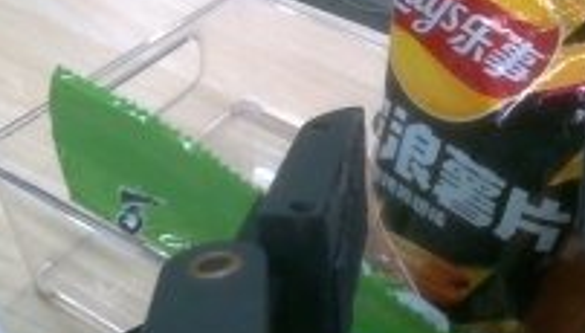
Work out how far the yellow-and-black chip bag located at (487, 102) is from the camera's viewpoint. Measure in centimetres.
~16.9 centimetres
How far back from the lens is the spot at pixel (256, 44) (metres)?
~0.350 metres
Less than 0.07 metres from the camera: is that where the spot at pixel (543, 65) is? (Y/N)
N
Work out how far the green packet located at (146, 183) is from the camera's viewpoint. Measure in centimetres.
~15.9 centimetres
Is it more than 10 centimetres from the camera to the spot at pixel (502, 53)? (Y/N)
Y
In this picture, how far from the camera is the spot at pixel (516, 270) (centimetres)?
~19.3 centimetres
